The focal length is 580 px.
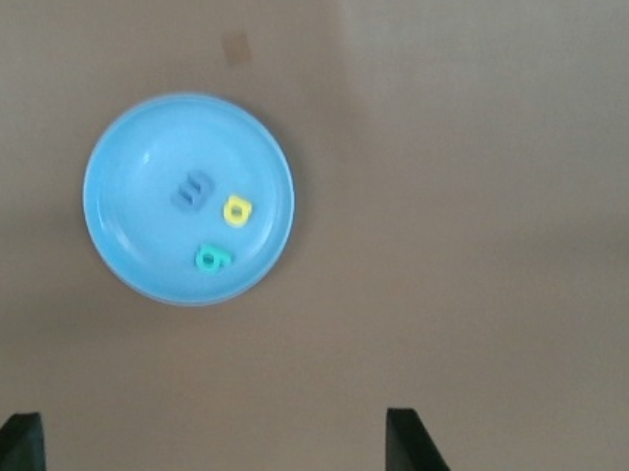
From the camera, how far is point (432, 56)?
0.54 meters

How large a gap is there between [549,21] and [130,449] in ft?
1.95

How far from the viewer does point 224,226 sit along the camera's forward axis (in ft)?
1.82

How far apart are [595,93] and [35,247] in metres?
0.56

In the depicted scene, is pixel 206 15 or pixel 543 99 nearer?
pixel 206 15

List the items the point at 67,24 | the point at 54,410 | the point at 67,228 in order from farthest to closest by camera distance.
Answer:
the point at 54,410
the point at 67,228
the point at 67,24

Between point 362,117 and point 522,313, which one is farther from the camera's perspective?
point 522,313

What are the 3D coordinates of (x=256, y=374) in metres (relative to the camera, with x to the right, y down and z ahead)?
(-0.061, 0.142, 0.599)

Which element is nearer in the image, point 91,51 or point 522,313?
point 91,51

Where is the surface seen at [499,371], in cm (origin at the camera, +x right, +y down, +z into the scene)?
(18.6, 13.8, 61.9)

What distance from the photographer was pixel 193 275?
56.0 centimetres

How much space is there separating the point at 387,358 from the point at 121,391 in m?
0.28

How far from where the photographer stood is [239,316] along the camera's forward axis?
584 millimetres

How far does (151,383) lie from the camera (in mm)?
593

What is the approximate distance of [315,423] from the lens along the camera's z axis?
2.022ft

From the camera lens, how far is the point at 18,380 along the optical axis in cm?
58.1

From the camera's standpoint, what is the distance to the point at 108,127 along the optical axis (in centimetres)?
53.3

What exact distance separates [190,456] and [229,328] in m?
0.15

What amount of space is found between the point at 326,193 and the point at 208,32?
7.43 inches

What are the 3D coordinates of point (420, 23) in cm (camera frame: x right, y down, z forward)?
(9.7, -19.6, 53.6)

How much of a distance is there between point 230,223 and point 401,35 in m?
0.24

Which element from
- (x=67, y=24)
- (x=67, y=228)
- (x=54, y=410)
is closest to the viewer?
(x=67, y=24)

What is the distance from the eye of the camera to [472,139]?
565 mm
